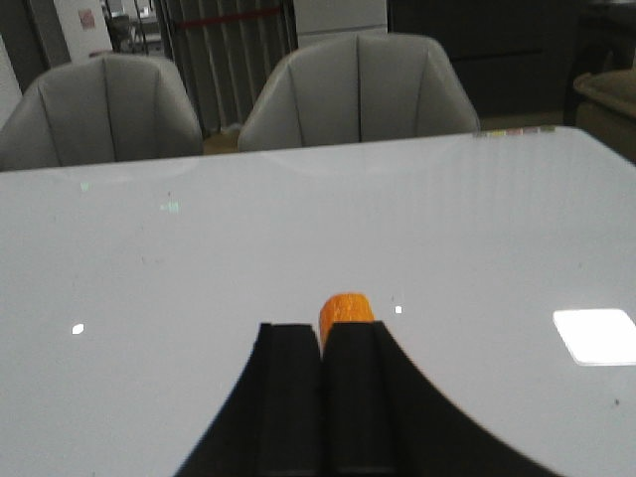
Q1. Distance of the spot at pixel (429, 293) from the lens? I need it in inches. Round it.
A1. 18 inches.

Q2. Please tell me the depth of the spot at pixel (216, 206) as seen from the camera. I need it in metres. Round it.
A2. 0.70 metres.

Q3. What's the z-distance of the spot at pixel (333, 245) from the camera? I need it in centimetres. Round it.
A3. 56 centimetres.

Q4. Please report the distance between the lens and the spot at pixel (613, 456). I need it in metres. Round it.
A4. 0.29 metres.

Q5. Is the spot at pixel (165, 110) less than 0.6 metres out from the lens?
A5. No.

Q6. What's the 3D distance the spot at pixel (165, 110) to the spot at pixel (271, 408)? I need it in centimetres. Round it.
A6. 114 centimetres.

